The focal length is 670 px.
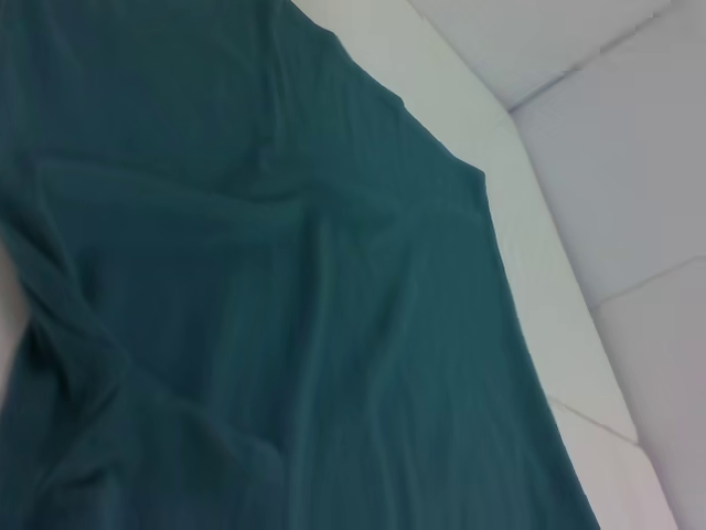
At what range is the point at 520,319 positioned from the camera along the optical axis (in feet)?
2.20

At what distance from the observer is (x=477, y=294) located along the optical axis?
0.60 metres

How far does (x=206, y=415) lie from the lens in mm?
256

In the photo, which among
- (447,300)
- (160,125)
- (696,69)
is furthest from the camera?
(696,69)

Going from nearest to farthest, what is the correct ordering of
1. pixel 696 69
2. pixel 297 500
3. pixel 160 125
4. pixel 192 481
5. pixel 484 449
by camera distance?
pixel 192 481, pixel 297 500, pixel 160 125, pixel 484 449, pixel 696 69

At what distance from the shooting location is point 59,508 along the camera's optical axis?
200 millimetres

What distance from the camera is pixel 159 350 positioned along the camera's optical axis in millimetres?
274

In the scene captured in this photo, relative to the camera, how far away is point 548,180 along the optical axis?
1.04m

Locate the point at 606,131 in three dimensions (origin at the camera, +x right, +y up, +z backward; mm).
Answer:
(382, 202, -993)

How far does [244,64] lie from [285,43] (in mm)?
75

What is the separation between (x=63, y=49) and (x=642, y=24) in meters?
0.93

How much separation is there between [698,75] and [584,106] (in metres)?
0.16

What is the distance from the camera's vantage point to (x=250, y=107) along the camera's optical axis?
1.411 ft

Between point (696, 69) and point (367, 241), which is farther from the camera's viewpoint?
point (696, 69)

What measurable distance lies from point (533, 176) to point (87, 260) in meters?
0.88

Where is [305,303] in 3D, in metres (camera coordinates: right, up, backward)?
(-0.023, -0.019, -0.372)

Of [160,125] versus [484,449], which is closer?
[160,125]

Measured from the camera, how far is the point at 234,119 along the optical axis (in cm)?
40.8

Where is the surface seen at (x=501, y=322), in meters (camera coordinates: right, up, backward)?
(0.141, -0.048, -0.610)

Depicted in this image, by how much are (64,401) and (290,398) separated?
121 millimetres

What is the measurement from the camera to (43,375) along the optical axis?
0.22 metres

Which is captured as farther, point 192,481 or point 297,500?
point 297,500

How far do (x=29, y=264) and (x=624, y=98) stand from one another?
950 mm
